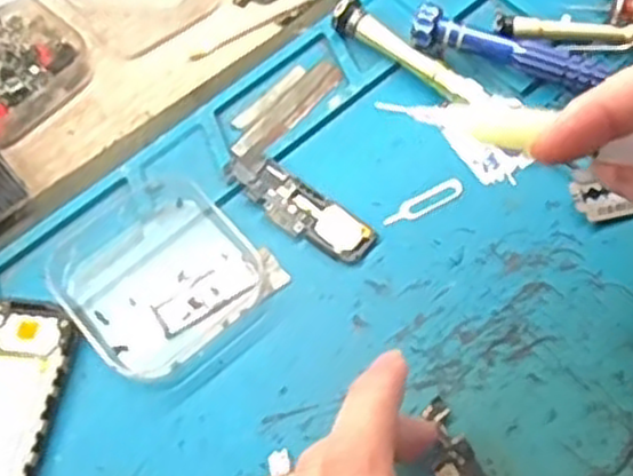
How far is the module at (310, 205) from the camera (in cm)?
32.5
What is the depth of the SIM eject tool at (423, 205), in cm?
32.6
